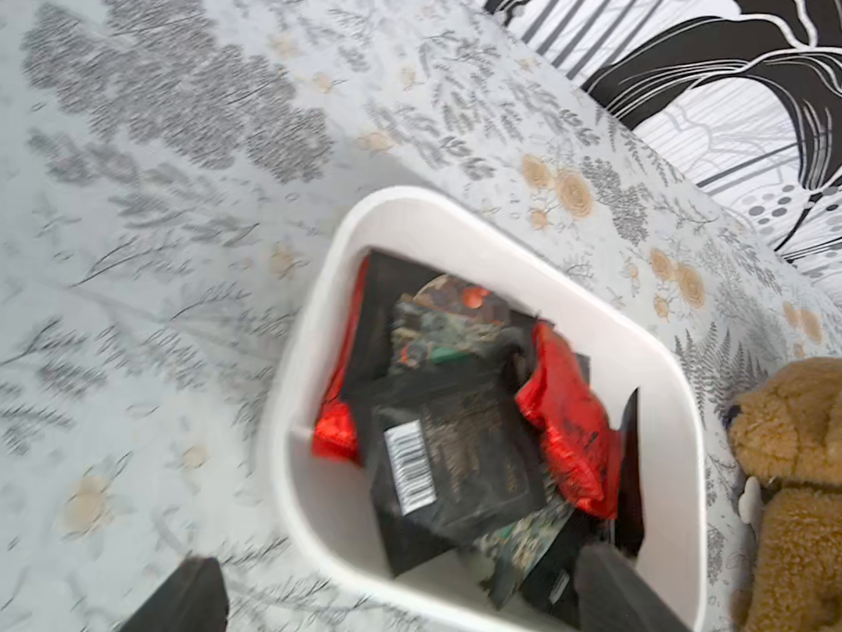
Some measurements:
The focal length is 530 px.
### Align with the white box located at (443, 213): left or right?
right

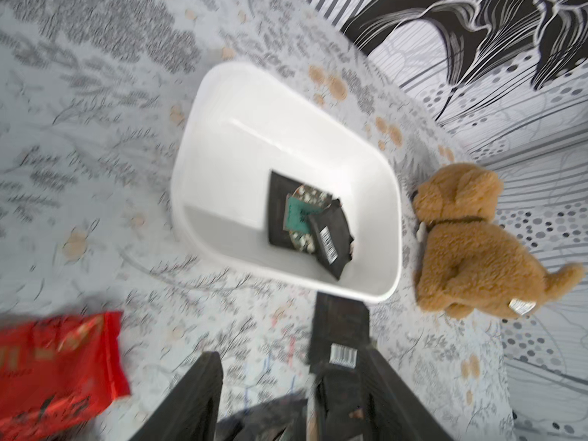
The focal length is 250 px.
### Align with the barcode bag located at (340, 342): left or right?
right

